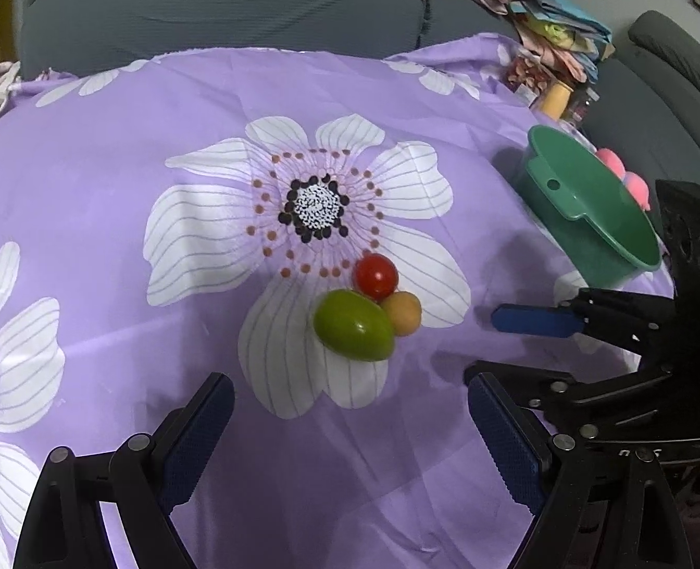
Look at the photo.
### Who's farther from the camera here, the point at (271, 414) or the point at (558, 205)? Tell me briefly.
The point at (558, 205) is the more distant one.

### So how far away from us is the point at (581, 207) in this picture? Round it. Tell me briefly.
About 20cm.

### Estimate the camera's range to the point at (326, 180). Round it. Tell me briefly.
It's roughly 21cm from the lens.

